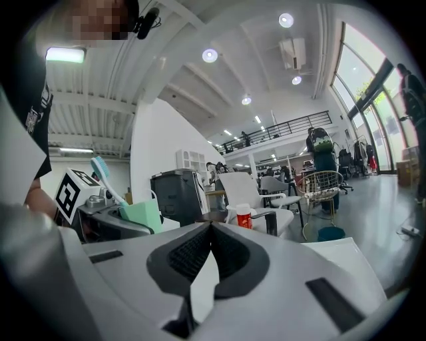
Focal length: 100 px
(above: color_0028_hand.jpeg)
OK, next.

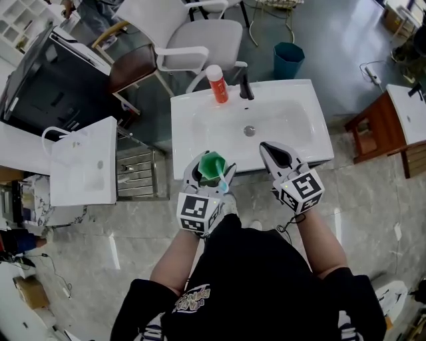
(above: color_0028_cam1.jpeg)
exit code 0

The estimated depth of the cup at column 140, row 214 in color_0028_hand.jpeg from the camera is 0.12 metres.
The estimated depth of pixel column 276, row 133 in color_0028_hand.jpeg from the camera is 5.09 metres.
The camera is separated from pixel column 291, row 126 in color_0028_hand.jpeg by 4.35 metres.
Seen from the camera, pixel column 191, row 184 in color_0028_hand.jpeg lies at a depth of 1.36 metres.
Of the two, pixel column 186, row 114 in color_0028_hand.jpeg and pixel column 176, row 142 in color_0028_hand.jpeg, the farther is pixel column 186, row 114 in color_0028_hand.jpeg.
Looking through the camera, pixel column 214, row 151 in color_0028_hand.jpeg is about 4.21 metres away.
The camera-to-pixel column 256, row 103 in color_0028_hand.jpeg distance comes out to 5.04 metres.
